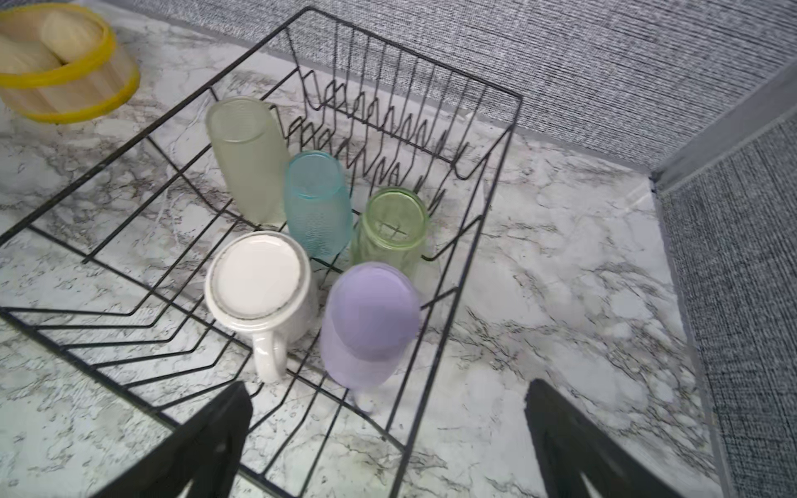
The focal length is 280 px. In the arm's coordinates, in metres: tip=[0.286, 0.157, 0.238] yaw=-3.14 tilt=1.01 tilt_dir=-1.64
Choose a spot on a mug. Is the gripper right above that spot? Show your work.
Mug: pixel (261, 298)
Spot straight below the gripper: (359, 410)
Error right in the picture ≈ -0.084 m
Error up in the picture ≈ 0.071 m
Picture right, in the arm's axes = (cos(yaw), sin(yaw)) = (cos(-3.14), sin(-3.14)) = (-1.000, -0.002)
Picture up, in the arm's axes = (-sin(yaw), cos(yaw)) = (0.002, -1.000)
Move = error right × picture right + error up × picture up = -0.084 × (-1.000, -0.002) + 0.071 × (0.002, -1.000) = (0.084, -0.071) m
Target = tip + move = (0.286, 0.157) + (0.084, -0.071) = (0.370, 0.086) m
Length of the move = √(0.084² + (-0.071)²) = 0.110 m
Lined up (within 0.02 m)? 0.110 ≥ 0.02, so no
